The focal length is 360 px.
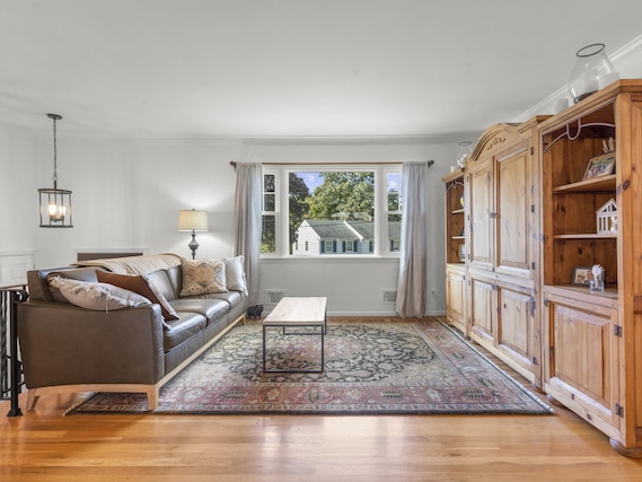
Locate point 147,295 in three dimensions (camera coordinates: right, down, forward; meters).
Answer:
(-1.25, 0.39, 2.68)

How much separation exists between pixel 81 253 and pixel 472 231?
202 inches

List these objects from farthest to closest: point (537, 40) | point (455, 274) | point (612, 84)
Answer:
point (455, 274)
point (537, 40)
point (612, 84)

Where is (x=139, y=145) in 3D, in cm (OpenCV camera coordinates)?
(-252, -133, 517)

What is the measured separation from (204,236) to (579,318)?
444 centimetres

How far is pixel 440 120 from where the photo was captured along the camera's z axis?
4258 mm

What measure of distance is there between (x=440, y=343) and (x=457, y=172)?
6.31 ft

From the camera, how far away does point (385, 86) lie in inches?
131

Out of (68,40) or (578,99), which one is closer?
(578,99)

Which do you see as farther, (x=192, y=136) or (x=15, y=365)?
(x=192, y=136)

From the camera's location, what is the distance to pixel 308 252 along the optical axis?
5.20 meters

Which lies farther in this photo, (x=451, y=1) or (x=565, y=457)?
(x=451, y=1)

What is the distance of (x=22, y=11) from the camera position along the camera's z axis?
2325 mm

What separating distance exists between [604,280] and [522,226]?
27.4 inches

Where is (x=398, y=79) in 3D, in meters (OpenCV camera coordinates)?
(0.69, -1.43, 3.18)

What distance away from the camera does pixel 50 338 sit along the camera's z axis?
238 cm

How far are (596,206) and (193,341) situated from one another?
308cm

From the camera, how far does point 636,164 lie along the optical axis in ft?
5.64

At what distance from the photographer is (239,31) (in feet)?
8.17

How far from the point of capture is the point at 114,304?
237 centimetres

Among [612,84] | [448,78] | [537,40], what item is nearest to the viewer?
[612,84]

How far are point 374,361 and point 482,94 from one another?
2.76 m

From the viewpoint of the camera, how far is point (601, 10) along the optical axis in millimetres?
2175
